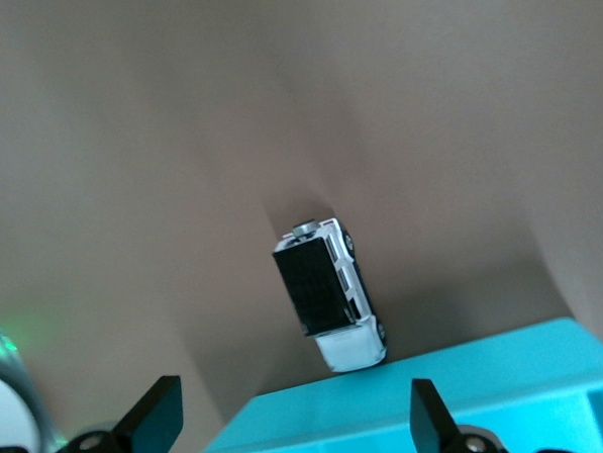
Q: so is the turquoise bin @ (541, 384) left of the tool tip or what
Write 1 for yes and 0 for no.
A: 0
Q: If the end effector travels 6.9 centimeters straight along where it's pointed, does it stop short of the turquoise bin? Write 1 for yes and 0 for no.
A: 0
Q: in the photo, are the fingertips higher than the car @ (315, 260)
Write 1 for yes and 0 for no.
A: 0
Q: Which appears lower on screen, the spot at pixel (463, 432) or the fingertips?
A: the spot at pixel (463, 432)
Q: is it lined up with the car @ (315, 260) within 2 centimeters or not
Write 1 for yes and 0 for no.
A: 0
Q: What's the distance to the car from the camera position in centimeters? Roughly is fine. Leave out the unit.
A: 26
